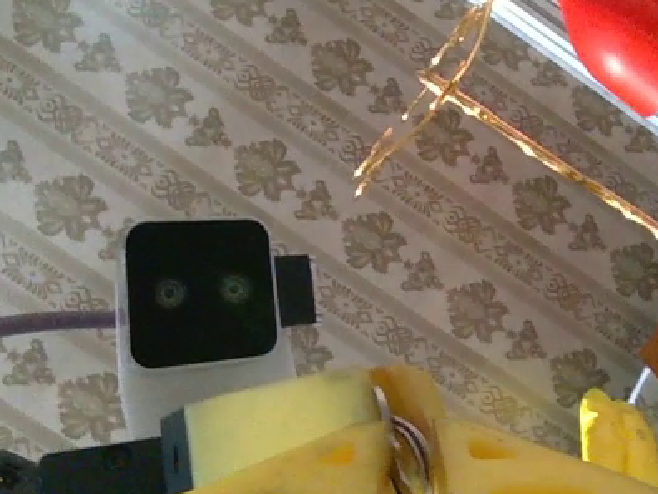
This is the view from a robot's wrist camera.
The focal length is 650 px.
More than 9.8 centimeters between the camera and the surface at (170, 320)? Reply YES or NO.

YES

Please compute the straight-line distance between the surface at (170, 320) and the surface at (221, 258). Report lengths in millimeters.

22 millimeters

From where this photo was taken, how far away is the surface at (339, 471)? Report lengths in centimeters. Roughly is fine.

8 centimeters

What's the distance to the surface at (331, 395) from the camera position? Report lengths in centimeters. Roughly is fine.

11 centimeters

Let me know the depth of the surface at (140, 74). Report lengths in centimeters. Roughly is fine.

70 centimeters

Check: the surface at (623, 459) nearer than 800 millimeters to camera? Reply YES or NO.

YES

